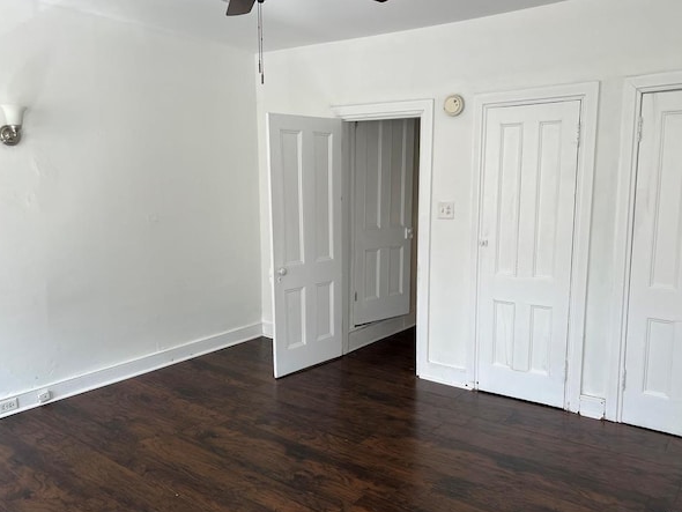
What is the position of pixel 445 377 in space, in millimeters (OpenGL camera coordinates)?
(790, -917, -4055)

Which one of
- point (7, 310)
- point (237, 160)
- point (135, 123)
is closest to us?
point (7, 310)

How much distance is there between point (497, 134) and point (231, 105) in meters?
2.36

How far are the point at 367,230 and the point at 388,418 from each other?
1863mm

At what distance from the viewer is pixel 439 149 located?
391 cm

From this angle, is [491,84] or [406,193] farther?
[406,193]

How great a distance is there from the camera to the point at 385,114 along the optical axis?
13.6 ft

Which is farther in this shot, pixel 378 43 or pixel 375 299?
pixel 375 299

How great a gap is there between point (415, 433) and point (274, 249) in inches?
64.5

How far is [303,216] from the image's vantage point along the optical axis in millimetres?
4165

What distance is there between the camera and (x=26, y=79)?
339 cm

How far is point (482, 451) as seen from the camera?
303 cm

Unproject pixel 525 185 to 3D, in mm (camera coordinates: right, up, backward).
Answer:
(1225, 468, -3576)

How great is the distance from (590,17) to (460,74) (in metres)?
0.86

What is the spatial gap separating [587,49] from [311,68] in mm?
2168

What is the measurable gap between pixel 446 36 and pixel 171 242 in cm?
262

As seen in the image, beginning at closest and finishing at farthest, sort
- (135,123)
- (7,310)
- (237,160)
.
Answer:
(7,310)
(135,123)
(237,160)

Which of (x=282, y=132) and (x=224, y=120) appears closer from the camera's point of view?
(x=282, y=132)

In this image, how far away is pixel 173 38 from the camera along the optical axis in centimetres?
419

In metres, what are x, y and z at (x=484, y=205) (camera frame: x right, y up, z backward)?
(1.00, 0.35, -3.74)

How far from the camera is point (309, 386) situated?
3.95m

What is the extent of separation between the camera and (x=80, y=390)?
3.80 metres

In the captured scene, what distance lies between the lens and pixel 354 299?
4.74m
